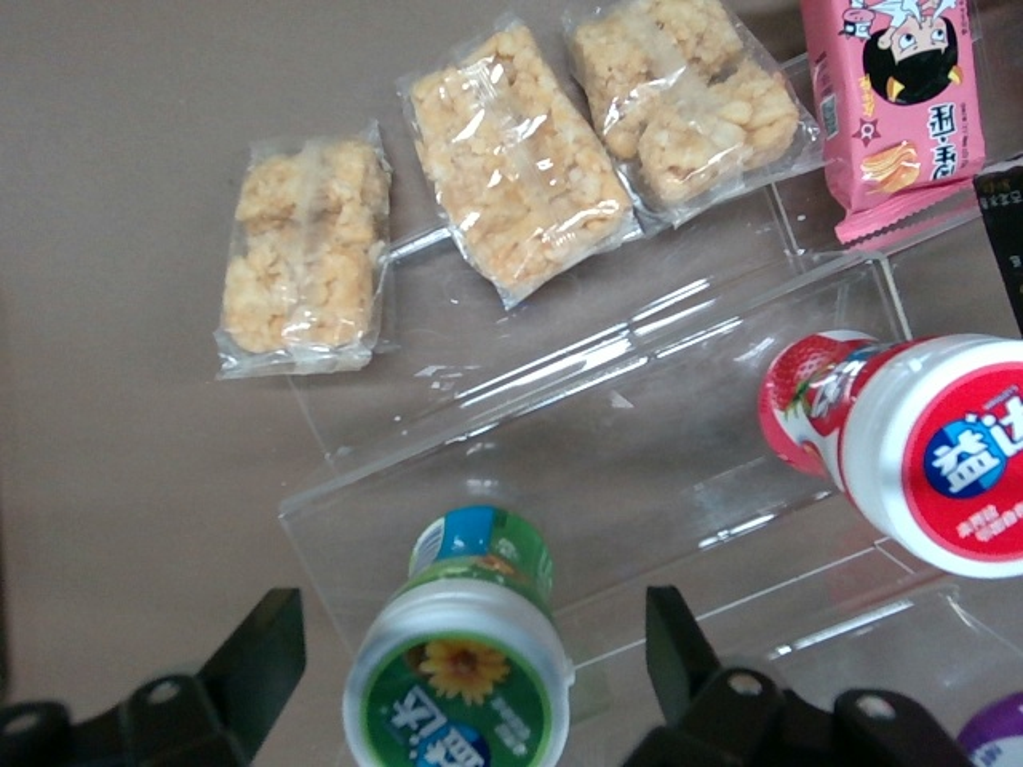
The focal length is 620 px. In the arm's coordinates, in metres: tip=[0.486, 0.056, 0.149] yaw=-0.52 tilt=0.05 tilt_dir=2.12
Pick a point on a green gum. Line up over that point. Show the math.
Green gum: at (464, 655)
Going straight down, the gripper lands at: (480, 595)
Offset right in the picture ≈ -0.003 m
Offset up in the picture ≈ -0.009 m
Picture right, in the arm's axes = (cos(yaw), sin(yaw)) = (cos(-0.52), sin(-0.52)) = (0.868, -0.497)
Picture up, in the arm's axes = (-sin(yaw), cos(yaw)) = (0.497, 0.868)
Move = offset right × picture right + offset up × picture up = -0.003 × (0.868, -0.497) + (-0.009) × (0.497, 0.868) = (-0.007, -0.006) m
Goal = tip + move = (0.486, 0.056) + (-0.007, -0.006) = (0.479, 0.050) m
Length of the move = √((-0.007)² + (-0.006)²) = 0.009 m
Lined up to begin with (within 0.02 m)? 0.009 < 0.02, so yes
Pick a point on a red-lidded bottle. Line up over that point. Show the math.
Red-lidded bottle: at (927, 448)
Going straight down, the gripper lands at: (480, 595)
Offset right in the picture ≈ 0.102 m
Offset up in the picture ≈ 0.039 m
Picture right, in the arm's axes = (cos(yaw), sin(yaw)) = (cos(-0.52), sin(-0.52)) = (0.868, -0.497)
Picture up, in the arm's axes = (-sin(yaw), cos(yaw)) = (0.497, 0.868)
Move = offset right × picture right + offset up × picture up = 0.102 × (0.868, -0.497) + 0.039 × (0.497, 0.868) = (0.108, -0.017) m
Goal = tip + move = (0.486, 0.056) + (0.108, -0.017) = (0.594, 0.039) m
Length of the move = √(0.108² + (-0.017)²) = 0.109 m
Lined up to begin with (within 0.02 m)? 0.109 ≥ 0.02, so no
